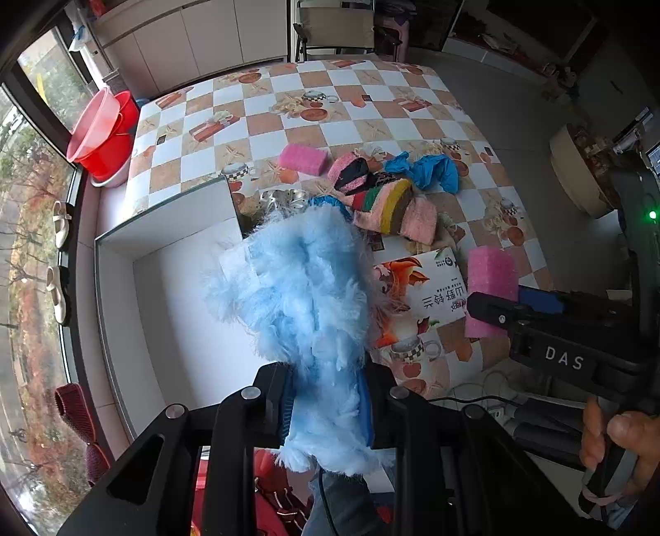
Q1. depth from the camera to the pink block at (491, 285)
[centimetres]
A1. About 15.6 centimetres.

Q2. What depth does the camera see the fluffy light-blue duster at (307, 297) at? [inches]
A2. About 3.7 inches.

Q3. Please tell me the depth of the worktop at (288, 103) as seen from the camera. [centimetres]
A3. About 41.2 centimetres.

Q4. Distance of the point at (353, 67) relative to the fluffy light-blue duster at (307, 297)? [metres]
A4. About 0.635 metres.

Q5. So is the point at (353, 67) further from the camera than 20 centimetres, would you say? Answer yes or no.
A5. Yes.

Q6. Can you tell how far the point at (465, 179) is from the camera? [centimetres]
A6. About 40.2 centimetres.

